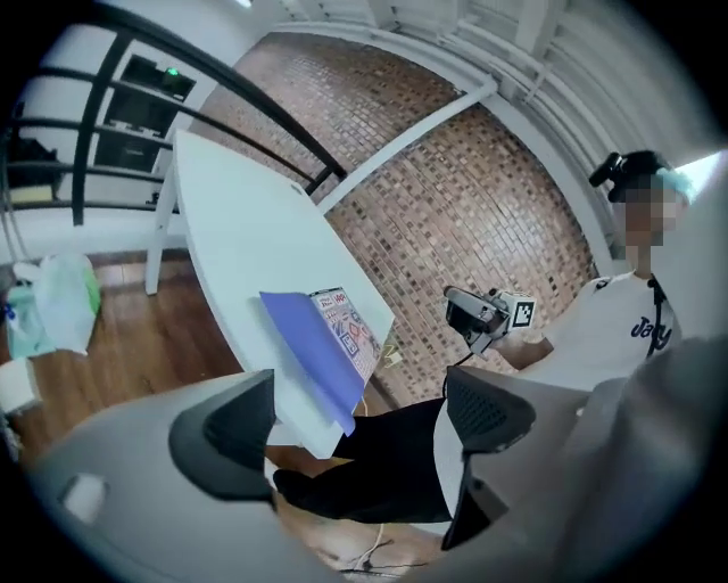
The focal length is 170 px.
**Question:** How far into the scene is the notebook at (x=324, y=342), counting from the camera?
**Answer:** It's 11.3 in away.

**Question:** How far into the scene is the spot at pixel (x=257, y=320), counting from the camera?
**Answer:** It's 8.4 in away.

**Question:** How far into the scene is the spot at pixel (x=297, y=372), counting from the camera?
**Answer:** It's 8.7 in away.

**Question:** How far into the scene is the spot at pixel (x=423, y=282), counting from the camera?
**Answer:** It's 51.4 in away.

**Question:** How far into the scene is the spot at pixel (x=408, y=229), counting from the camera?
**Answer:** It's 50.3 in away.

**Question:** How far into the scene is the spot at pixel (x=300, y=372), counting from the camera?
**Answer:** It's 8.9 in away.

